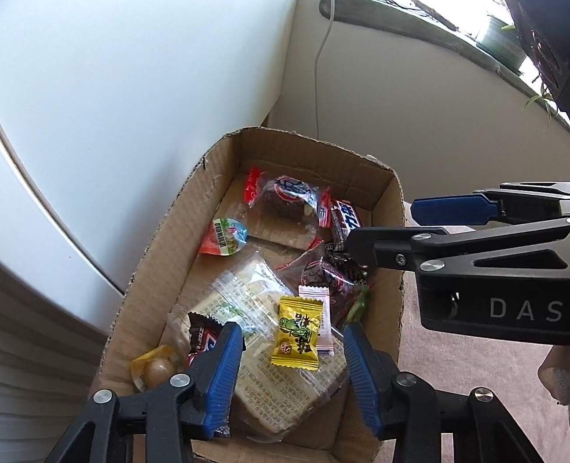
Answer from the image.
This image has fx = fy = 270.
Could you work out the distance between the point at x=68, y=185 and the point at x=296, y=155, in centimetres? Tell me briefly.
Just about 20.7 centimetres.
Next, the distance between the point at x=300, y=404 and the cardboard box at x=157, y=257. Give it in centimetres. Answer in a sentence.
It's about 13.8 centimetres.
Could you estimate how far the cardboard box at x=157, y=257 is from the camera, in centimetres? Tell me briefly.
17.5 centimetres, roughly.
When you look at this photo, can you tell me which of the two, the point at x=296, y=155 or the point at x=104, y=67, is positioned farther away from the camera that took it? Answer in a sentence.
It would be the point at x=296, y=155.
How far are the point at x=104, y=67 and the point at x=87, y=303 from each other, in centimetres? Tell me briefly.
About 15.7 centimetres, straight-line.
